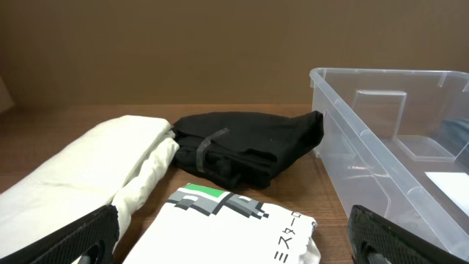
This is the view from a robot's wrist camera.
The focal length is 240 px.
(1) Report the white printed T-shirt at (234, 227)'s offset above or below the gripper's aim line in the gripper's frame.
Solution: down: 13.1cm
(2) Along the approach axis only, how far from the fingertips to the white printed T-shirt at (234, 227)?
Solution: 11.3cm
